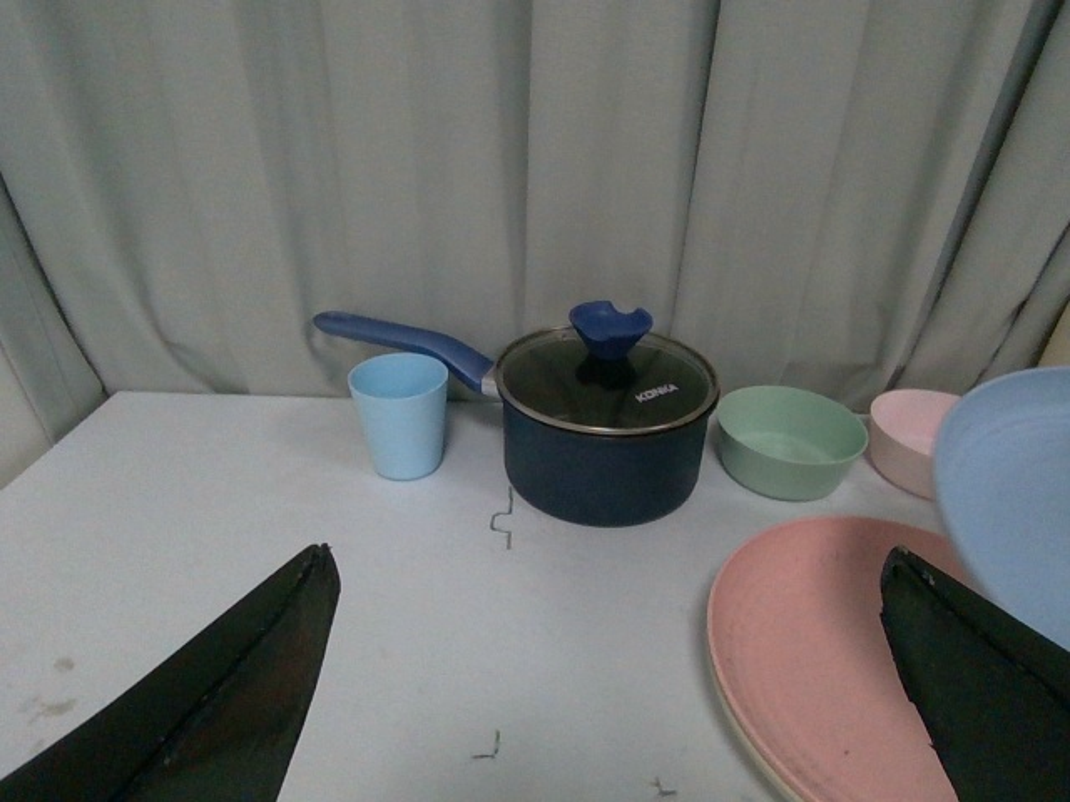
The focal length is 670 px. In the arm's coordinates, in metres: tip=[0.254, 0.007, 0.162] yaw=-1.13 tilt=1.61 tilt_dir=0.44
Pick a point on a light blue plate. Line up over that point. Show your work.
Light blue plate: pixel (1019, 483)
Spot straight below the gripper: below the image
Error right in the image ≈ 0.245 m
Error up in the image ≈ 0.201 m
Image right, in the arm's axes = (cos(yaw), sin(yaw)) = (cos(-1.13), sin(-1.13)) = (0.427, -0.904)
Image up, in the arm's axes = (-sin(yaw), cos(yaw)) = (0.904, 0.427)
Move = error right × image right + error up × image up = 0.245 × (0.427, -0.904) + 0.201 × (0.904, 0.427) = (0.286, -0.136) m
Goal = tip + move = (0.254, 0.007) + (0.286, -0.136) = (0.540, -0.129) m
Distance to move = √(0.286² + (-0.136)²) = 0.317 m
Lined up already (within 0.02 m)? 0.317 ≥ 0.02, so no
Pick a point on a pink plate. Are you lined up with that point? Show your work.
Pink plate: pixel (821, 650)
Spot straight below the gripper: below the image
Error right in the image ≈ 0.173 m
Error up in the image ≈ 0.203 m
Image right, in the arm's axes = (cos(yaw), sin(yaw)) = (cos(-1.13), sin(-1.13)) = (0.427, -0.904)
Image up, in the arm's axes = (-sin(yaw), cos(yaw)) = (0.904, 0.427)
Move = error right × image right + error up × image up = 0.173 × (0.427, -0.904) + 0.203 × (0.904, 0.427) = (0.257, -0.070) m
Goal = tip + move = (0.254, 0.007) + (0.257, -0.070) = (0.511, -0.063) m
Distance to move = √(0.257² + (-0.070)²) = 0.266 m
Lined up (within 0.02 m)? 0.266 ≥ 0.02, so no
